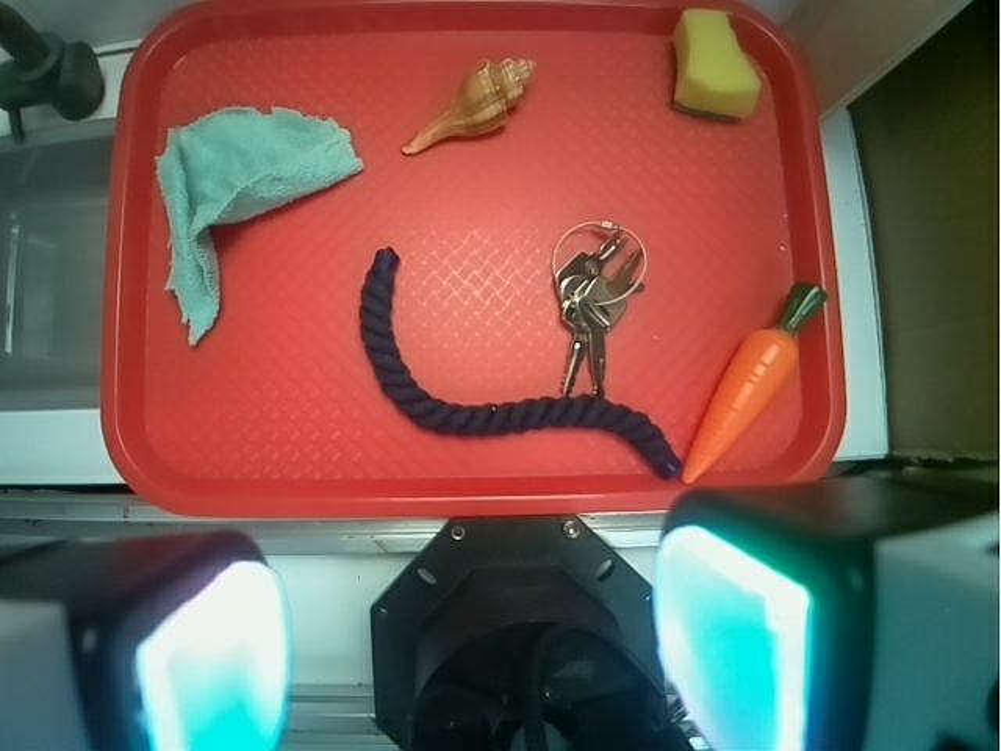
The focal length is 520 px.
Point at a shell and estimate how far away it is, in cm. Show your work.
Position in the image: (473, 105)
Opposite edges: (456, 97), (494, 131)
Span in pixels = sqrt((494 - 456)^2 + (131 - 97)^2) = 51 px
True span ≈ 2.8 cm
Depth = focal length * true span / span in pixels = 520 * 2.8 / 51 = 28.5 cm
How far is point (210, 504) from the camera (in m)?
0.270
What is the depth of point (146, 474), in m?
0.270
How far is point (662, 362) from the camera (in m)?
0.289
